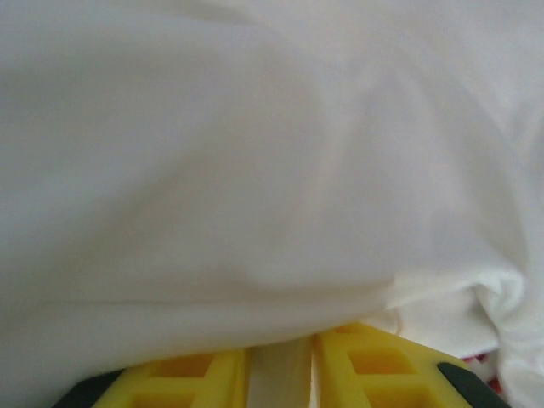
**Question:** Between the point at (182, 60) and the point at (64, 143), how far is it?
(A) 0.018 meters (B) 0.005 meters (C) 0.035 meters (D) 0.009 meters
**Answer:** C

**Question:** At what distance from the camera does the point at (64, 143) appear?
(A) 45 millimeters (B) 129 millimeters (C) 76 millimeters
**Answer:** C

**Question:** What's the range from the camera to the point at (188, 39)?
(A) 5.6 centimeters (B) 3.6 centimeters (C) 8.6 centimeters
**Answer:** C

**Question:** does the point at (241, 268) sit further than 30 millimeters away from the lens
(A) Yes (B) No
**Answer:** A

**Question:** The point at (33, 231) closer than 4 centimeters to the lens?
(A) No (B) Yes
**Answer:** A

